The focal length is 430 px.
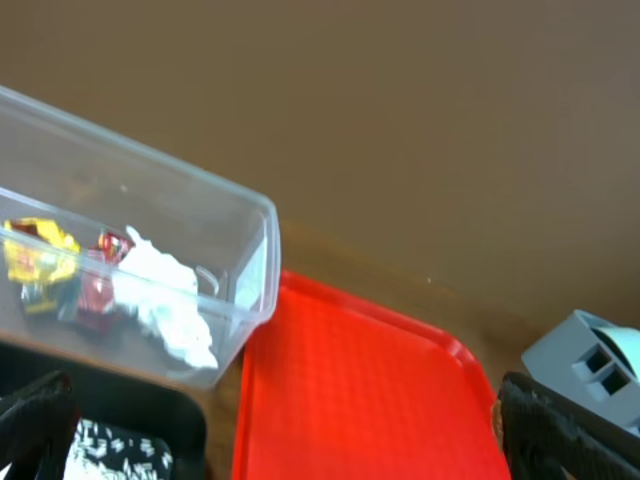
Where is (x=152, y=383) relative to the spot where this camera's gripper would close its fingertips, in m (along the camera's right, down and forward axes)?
(-0.099, 0.057, 0.172)

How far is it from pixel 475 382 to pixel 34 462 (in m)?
0.52

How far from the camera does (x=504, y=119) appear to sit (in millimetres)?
595

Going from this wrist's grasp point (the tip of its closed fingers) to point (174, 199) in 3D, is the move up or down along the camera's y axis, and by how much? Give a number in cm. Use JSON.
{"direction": "up", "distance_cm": 7.4}

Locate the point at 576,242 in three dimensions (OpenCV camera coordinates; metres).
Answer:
(0.399, 0.003, 0.699)

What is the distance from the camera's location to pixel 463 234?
0.68 meters

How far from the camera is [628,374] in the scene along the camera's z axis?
0.51m

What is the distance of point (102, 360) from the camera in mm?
311

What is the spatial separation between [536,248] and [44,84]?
74.8 centimetres

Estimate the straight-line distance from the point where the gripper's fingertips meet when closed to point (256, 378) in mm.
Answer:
290

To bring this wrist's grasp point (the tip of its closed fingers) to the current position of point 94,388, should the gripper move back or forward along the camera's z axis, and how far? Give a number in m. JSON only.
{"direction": "forward", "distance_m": 0.166}

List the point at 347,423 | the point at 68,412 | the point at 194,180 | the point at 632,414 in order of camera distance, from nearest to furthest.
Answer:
the point at 68,412, the point at 347,423, the point at 194,180, the point at 632,414

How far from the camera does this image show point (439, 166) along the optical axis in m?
0.62

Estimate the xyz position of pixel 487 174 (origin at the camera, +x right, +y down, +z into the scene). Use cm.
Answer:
(23.7, -9.4, 63.3)

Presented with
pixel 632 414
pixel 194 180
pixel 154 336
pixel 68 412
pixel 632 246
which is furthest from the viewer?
pixel 632 246

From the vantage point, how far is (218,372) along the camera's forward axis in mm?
323

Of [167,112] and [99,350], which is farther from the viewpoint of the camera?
[167,112]

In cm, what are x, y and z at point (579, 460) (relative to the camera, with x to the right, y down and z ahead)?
(4.2, 3.6, 7.2)

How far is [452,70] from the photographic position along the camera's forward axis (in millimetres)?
559

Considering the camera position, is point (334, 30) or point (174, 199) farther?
point (334, 30)

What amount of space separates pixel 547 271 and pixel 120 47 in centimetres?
71.1

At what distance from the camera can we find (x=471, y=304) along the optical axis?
71.6 cm

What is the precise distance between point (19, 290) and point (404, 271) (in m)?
0.54

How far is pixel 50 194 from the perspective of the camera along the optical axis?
402 millimetres

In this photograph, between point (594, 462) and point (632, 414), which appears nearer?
point (594, 462)

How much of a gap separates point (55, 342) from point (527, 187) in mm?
620

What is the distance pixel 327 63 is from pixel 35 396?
53.7cm
